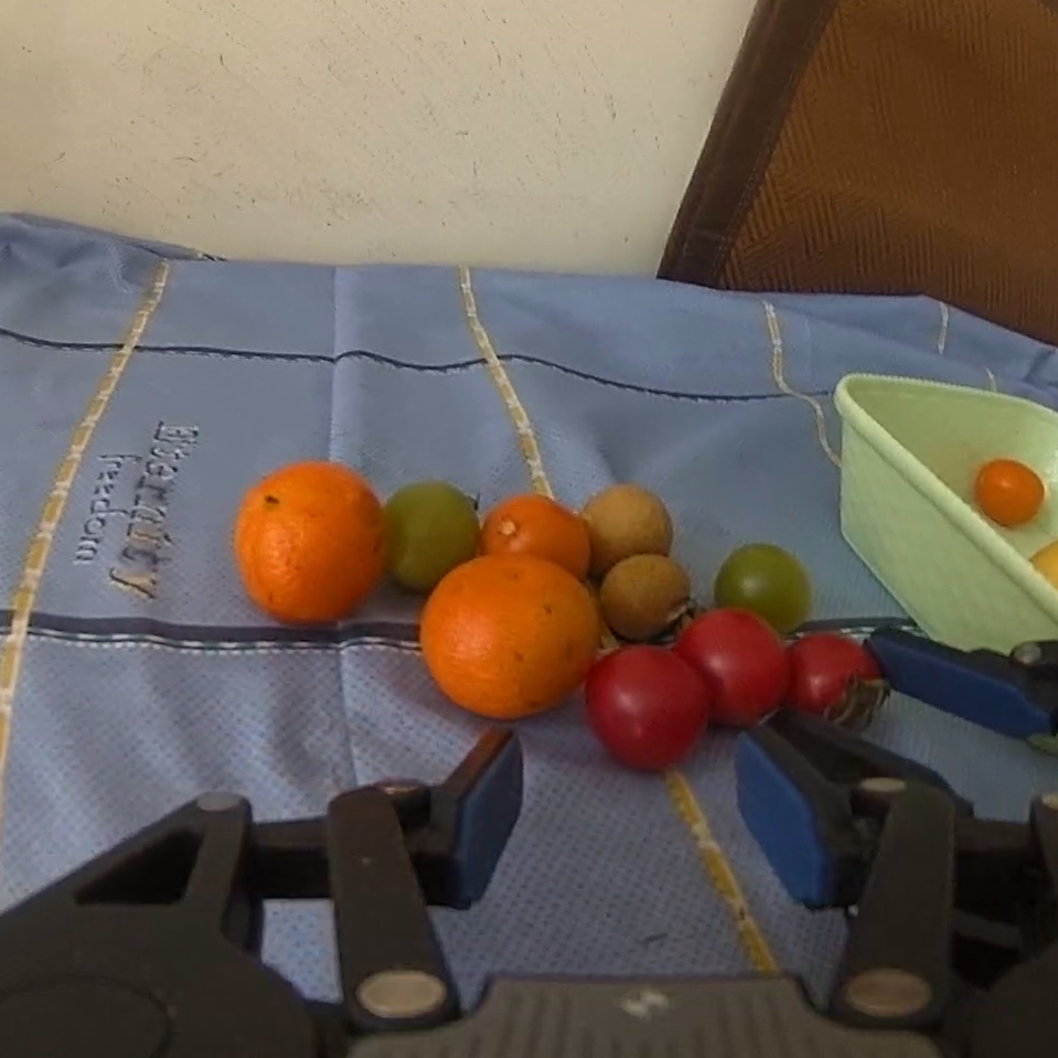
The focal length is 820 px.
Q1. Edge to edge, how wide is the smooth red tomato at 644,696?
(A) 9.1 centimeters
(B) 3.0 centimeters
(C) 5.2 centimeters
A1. (B) 3.0 centimeters

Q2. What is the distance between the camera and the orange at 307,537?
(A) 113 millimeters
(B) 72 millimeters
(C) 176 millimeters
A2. (C) 176 millimeters

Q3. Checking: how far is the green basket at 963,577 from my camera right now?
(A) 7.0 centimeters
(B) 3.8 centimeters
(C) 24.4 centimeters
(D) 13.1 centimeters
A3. (C) 24.4 centimeters

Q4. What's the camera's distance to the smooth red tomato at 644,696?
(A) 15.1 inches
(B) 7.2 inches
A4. (B) 7.2 inches

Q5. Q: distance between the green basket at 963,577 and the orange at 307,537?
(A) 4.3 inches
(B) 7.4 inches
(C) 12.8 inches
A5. (B) 7.4 inches

